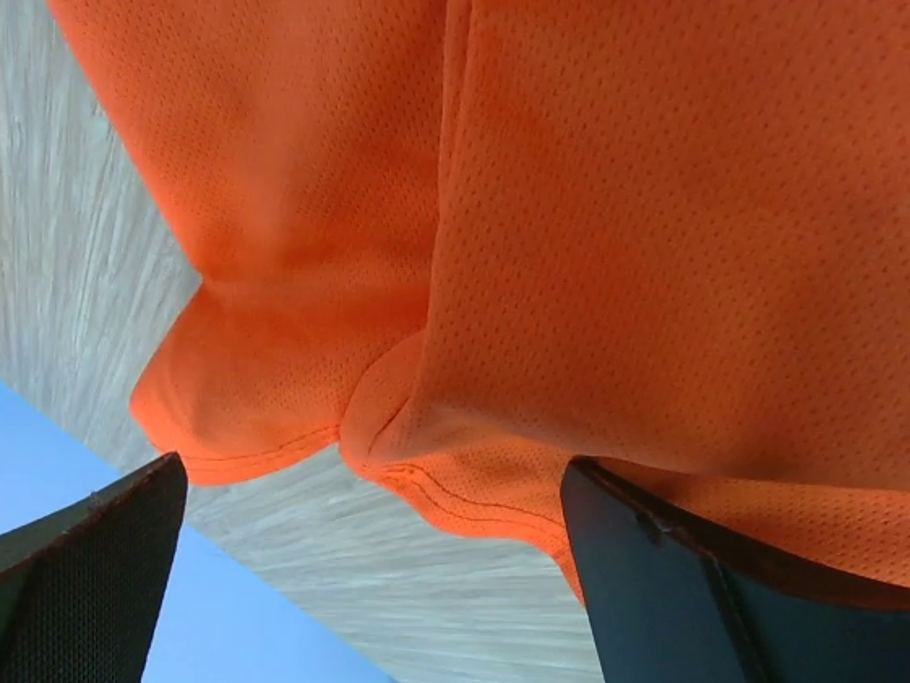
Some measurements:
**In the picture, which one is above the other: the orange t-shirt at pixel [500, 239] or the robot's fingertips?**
the orange t-shirt at pixel [500, 239]

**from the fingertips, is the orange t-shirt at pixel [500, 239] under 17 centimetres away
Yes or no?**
yes

